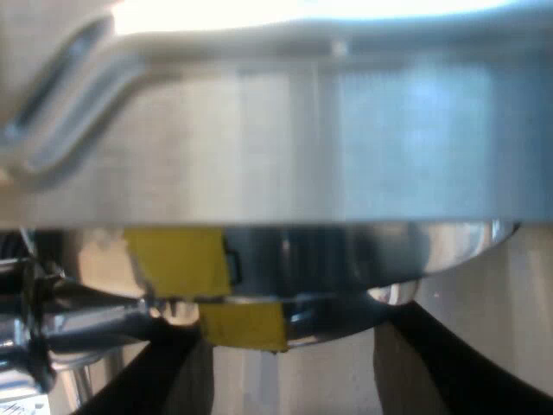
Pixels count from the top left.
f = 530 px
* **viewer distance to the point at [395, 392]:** 10.7 cm
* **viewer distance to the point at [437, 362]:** 8.8 cm
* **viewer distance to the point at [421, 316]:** 10.4 cm
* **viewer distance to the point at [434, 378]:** 8.4 cm
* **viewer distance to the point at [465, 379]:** 8.2 cm
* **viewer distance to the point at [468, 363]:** 8.6 cm
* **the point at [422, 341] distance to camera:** 9.5 cm
